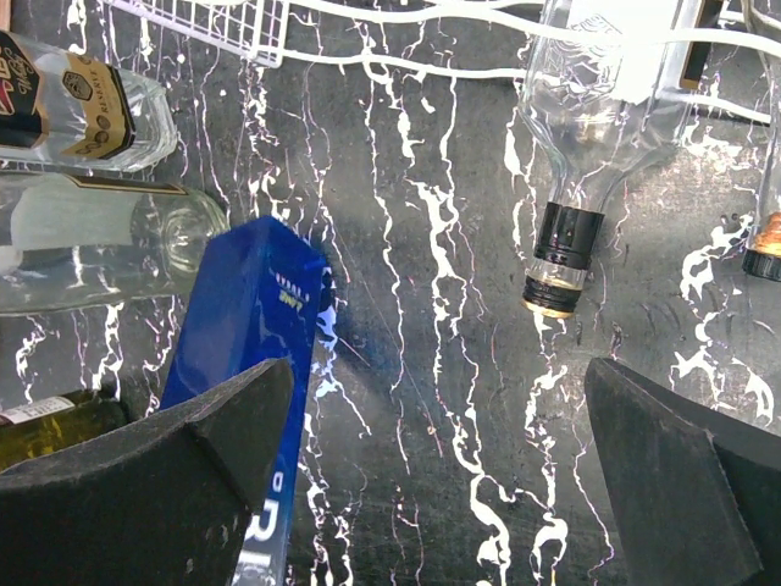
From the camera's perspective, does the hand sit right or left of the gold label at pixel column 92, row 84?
Right

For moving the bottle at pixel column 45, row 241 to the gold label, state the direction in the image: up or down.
Up

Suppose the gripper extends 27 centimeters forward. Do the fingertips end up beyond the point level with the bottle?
Yes

